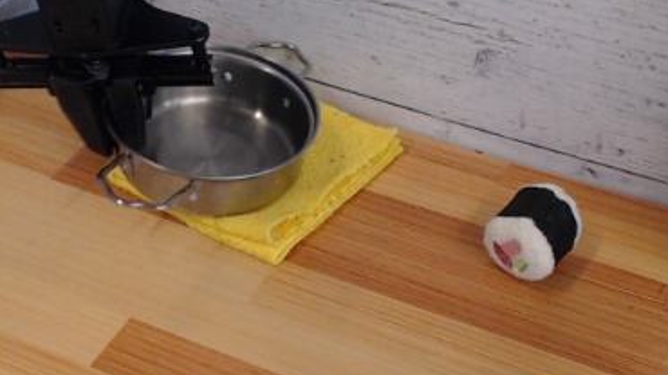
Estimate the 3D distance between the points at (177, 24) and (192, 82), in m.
0.028
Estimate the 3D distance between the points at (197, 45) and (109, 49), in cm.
3.8
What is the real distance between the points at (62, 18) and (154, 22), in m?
0.041
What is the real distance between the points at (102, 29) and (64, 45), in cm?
2.1
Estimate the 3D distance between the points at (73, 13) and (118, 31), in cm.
2.3
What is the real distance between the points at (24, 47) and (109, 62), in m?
0.038
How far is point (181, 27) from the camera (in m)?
0.474
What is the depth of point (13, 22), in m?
0.485
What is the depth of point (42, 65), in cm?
49.4
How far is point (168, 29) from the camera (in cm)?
47.4
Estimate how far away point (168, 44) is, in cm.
47.0
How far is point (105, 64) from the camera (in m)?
0.491
